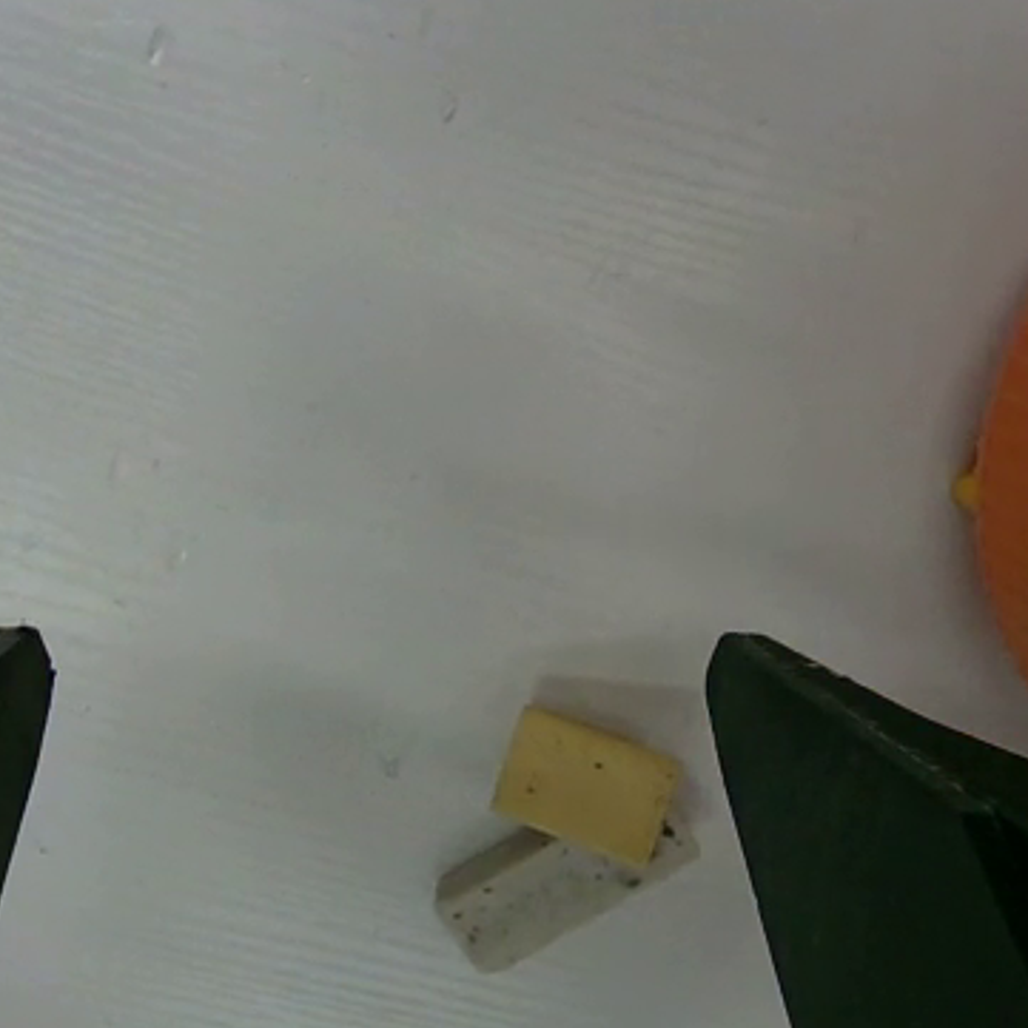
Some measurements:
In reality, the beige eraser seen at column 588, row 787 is 2.2 cm wide.
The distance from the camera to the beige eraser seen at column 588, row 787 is 21.7 cm.
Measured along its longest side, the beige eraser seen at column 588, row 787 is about 3.1 cm.
